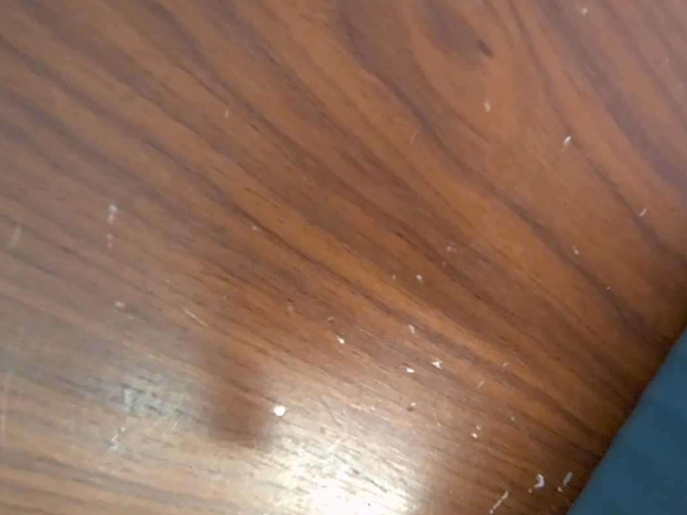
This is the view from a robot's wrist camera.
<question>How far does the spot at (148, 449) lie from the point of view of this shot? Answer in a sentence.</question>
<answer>In this image, the depth of the spot at (148, 449) is roughly 11.7 centimetres.</answer>
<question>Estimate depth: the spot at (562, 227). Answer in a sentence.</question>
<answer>Along the camera's viewing axis, the spot at (562, 227) is 11.8 centimetres out.</answer>
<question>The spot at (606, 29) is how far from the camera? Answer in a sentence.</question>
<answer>The camera depth at the spot at (606, 29) is 11.0 centimetres.</answer>
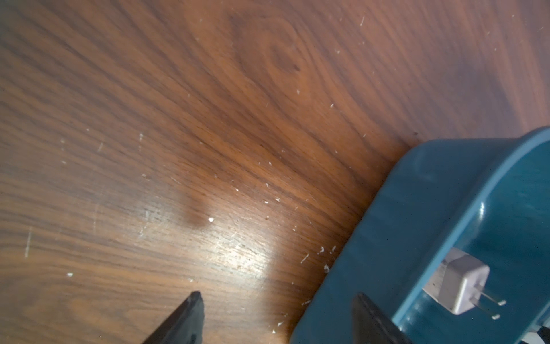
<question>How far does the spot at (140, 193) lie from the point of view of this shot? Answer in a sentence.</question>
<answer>In this image, the depth of the spot at (140, 193) is roughly 10.7 centimetres.</answer>
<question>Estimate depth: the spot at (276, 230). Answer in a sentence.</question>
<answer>Along the camera's viewing axis, the spot at (276, 230) is 13.8 centimetres out.</answer>
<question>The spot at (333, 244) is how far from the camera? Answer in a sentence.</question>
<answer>The camera depth at the spot at (333, 244) is 15.7 centimetres.</answer>
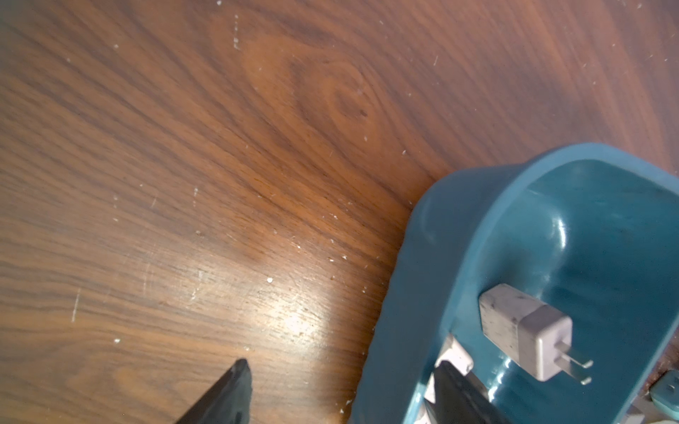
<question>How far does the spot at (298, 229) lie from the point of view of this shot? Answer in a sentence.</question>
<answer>In this image, the depth of the spot at (298, 229) is roughly 13.2 centimetres.</answer>
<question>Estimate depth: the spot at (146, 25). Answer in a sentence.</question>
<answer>Along the camera's viewing axis, the spot at (146, 25) is 9.5 centimetres out.</answer>
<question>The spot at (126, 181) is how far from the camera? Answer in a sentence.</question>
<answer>The camera depth at the spot at (126, 181) is 10.7 centimetres.</answer>
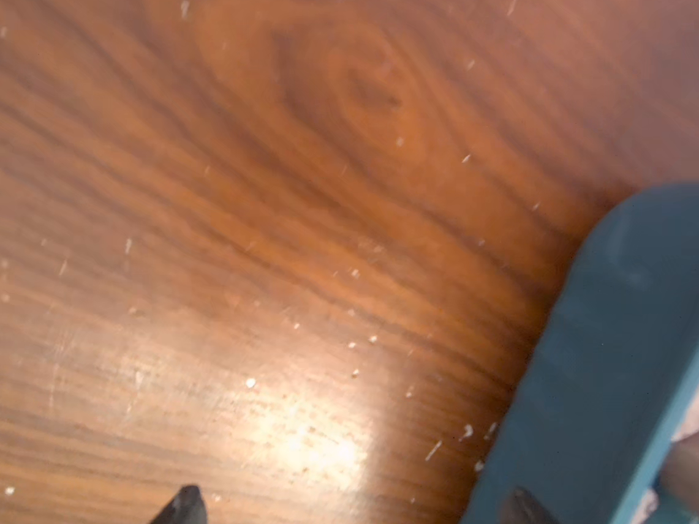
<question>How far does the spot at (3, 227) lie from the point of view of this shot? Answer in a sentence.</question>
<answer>In this image, the depth of the spot at (3, 227) is roughly 11.6 centimetres.</answer>
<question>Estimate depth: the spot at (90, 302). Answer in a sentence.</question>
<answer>Along the camera's viewing axis, the spot at (90, 302) is 12.6 centimetres out.</answer>
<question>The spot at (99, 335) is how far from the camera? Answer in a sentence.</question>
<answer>The camera depth at the spot at (99, 335) is 12.9 centimetres.</answer>
